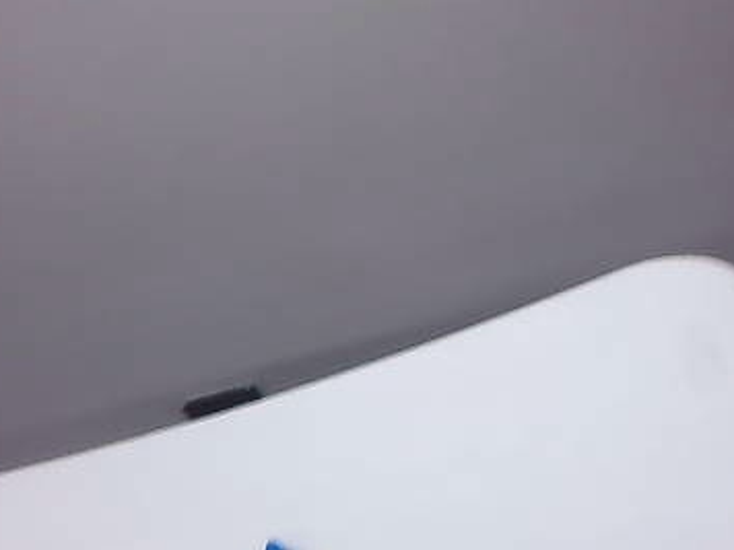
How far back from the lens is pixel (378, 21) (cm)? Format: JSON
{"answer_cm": 72.3}
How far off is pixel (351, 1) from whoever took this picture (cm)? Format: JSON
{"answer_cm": 71.3}
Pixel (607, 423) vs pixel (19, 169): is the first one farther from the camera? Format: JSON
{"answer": false}
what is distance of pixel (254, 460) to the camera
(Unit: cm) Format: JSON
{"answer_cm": 50.7}
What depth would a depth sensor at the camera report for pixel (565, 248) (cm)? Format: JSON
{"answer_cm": 85.7}
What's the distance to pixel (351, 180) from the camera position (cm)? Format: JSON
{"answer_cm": 81.9}
